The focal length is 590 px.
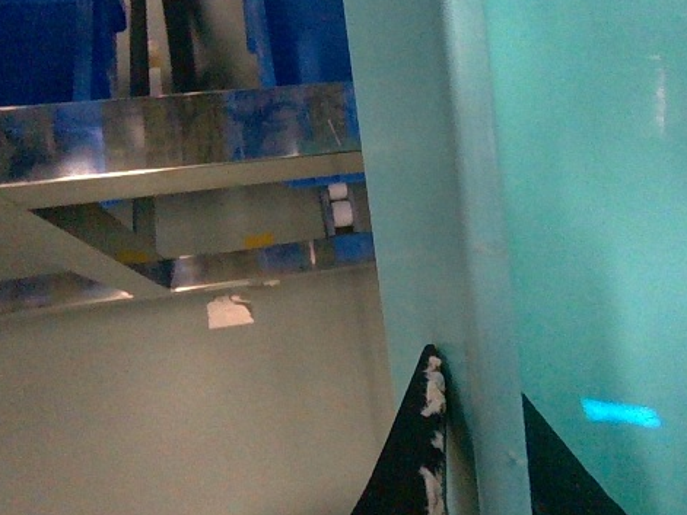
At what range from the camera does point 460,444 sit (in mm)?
81

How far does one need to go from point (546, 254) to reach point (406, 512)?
0.360 feet

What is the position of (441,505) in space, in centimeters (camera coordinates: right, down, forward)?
(1.1, 2.7, 6.5)

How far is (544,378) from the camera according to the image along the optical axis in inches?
6.23

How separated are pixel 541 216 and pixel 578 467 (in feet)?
0.33

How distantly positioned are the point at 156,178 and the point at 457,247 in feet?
0.84

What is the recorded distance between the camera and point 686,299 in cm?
16.6

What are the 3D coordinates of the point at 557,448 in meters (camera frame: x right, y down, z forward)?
(0.025, 0.023, 0.069)

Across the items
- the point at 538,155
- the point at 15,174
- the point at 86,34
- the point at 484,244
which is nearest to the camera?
the point at 484,244

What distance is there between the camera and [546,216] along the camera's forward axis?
159 mm

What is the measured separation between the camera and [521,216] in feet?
0.51

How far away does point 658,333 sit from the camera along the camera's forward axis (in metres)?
0.17

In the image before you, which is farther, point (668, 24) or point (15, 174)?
point (15, 174)

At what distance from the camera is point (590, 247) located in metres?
0.16

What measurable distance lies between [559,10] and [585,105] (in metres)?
0.03

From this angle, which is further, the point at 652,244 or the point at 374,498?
the point at 652,244

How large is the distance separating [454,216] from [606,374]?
0.12 m

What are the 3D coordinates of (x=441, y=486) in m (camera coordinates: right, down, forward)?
(0.011, 0.026, 0.067)

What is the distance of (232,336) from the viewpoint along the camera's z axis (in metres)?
0.85

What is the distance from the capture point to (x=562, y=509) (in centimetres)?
6.4

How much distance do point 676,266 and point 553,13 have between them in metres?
0.08

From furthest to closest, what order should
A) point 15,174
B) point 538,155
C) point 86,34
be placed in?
point 86,34 → point 15,174 → point 538,155

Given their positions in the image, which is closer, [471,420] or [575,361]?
[471,420]
